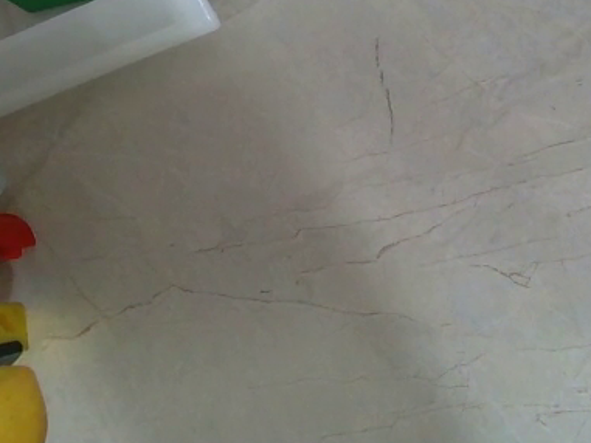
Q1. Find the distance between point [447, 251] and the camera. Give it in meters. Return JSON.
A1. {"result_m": 0.237}

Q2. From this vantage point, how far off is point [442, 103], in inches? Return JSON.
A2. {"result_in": 9.5}

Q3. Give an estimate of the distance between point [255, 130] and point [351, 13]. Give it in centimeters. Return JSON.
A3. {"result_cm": 6.6}

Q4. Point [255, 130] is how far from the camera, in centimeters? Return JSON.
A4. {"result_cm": 26.4}

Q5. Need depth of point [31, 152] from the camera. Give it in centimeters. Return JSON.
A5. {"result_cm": 29.7}

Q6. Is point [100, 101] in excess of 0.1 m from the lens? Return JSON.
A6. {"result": true}

